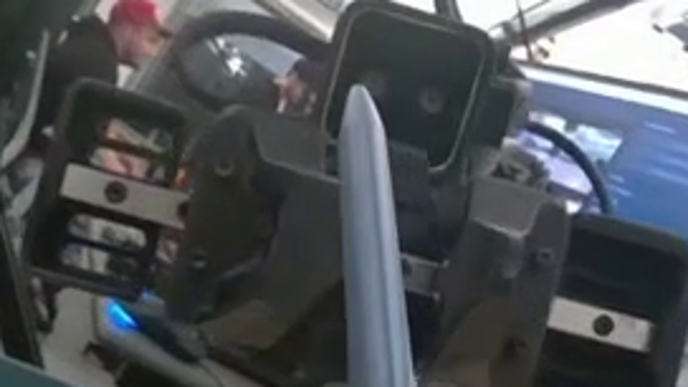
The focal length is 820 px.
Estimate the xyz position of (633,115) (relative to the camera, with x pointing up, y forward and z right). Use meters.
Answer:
(0.106, 1.166, 0.399)

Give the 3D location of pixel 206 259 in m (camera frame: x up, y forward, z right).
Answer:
(-0.017, 0.208, -0.035)

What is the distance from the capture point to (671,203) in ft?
3.356

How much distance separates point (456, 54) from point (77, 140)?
114 mm

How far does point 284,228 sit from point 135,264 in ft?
0.182

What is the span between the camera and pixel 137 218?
0.225m

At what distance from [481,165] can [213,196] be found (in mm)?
95

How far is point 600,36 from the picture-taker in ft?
12.937

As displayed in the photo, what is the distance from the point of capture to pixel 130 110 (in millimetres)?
231

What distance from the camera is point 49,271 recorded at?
0.218m

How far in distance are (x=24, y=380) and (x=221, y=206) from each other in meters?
0.392

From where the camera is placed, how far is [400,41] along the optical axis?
253 mm

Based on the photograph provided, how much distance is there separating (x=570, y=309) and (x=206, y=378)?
2.557ft

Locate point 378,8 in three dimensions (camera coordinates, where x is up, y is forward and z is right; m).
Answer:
(0.054, 0.252, 0.010)

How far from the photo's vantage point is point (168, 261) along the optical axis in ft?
0.748

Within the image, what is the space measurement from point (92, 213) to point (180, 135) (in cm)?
3.3

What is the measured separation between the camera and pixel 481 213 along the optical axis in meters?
0.210

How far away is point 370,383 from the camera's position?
10.0cm
